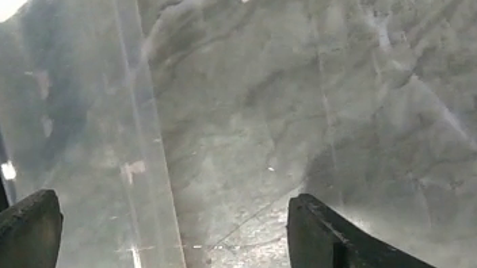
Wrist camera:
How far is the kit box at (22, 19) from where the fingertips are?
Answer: About 3 in
